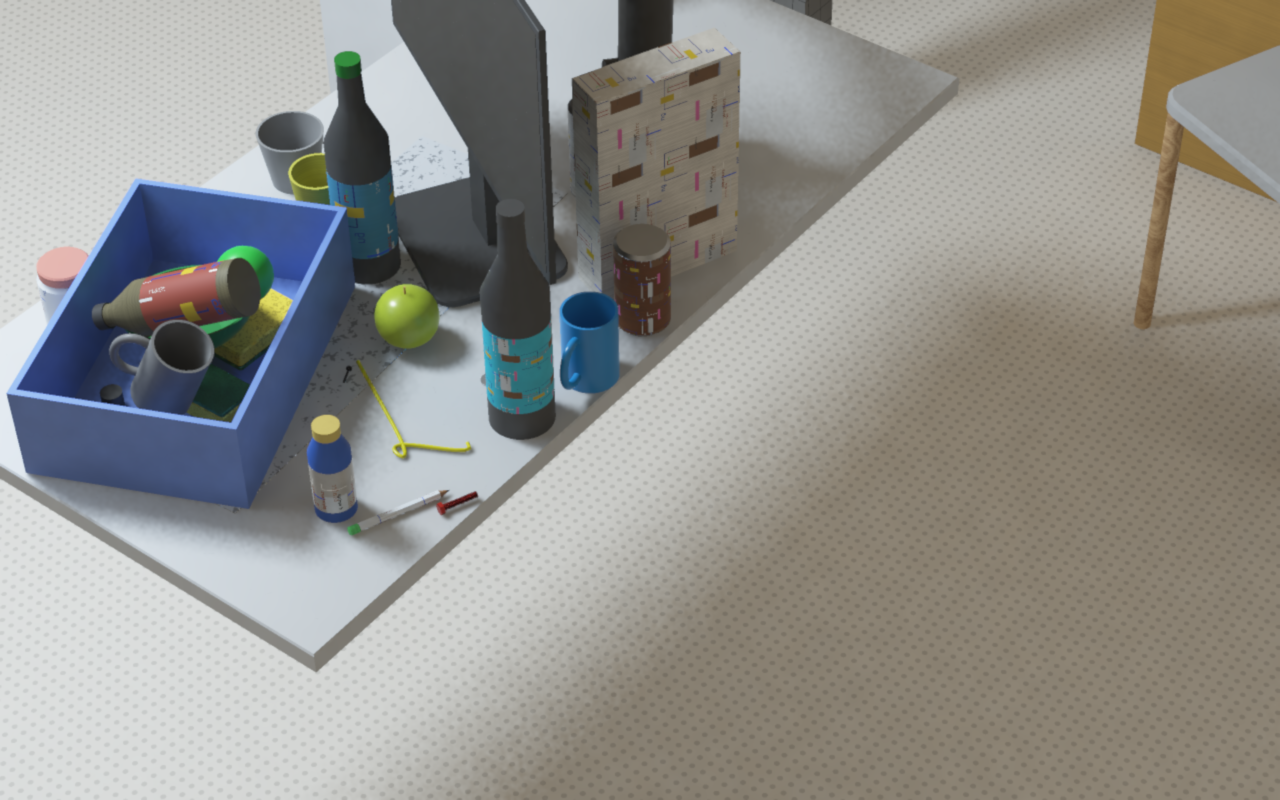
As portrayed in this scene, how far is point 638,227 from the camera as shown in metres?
2.924

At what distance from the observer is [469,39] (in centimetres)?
284.9

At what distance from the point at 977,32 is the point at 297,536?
2432 millimetres

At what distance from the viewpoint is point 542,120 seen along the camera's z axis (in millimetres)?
2660

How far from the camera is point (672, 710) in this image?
11.794 ft

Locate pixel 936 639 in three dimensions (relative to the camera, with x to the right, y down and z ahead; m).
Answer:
(0.429, 0.346, 3.687)

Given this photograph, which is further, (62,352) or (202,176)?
(202,176)

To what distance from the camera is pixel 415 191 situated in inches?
124.16

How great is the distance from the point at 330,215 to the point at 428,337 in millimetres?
185

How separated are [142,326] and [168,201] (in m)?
0.240

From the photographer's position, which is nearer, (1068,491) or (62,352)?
(62,352)

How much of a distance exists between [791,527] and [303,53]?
1.507m

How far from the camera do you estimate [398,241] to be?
304.1 cm

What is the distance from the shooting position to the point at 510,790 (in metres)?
3.494

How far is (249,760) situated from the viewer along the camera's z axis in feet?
11.605

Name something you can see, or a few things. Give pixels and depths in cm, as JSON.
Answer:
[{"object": "box", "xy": [658, 153], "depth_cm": 290.9}, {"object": "mug", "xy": [167, 366], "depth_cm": 274.1}]

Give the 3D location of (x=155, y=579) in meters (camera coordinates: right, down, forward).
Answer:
(-0.720, 0.267, 3.789)
